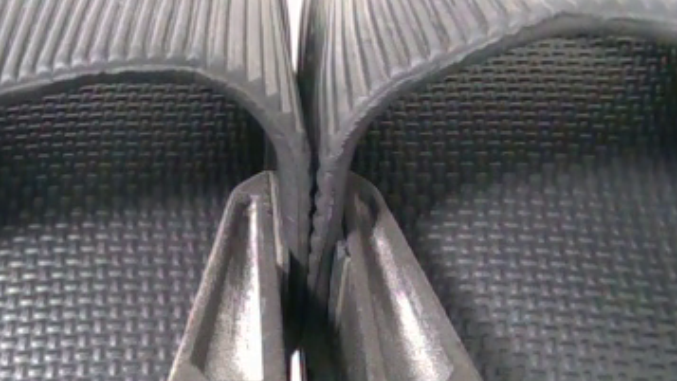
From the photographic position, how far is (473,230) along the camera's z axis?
0.158 meters

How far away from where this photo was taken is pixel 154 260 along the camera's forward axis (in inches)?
5.75

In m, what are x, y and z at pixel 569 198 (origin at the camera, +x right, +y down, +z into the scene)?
(0.057, 0.002, 0.165)

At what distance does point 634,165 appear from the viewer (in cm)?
16.9

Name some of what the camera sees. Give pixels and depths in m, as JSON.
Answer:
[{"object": "black slippers", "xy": [35, 228], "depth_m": 0.145}]

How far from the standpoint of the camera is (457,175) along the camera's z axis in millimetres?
161

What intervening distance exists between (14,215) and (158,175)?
0.037 meters

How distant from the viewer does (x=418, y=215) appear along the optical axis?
0.156m

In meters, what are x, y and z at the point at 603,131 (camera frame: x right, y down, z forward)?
(0.068, -0.015, 0.172)

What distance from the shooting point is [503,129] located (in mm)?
169

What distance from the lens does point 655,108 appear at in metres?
0.173

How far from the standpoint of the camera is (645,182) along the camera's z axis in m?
0.167
